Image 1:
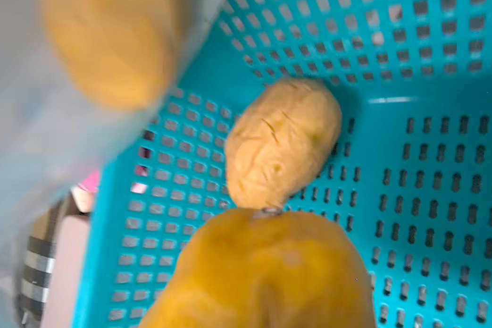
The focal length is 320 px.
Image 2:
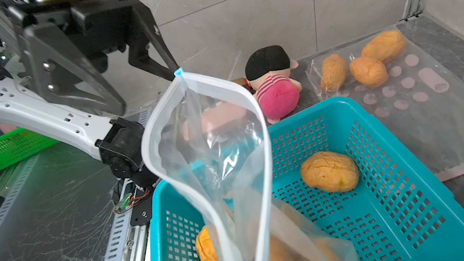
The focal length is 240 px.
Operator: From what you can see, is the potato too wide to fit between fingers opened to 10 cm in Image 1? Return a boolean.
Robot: false
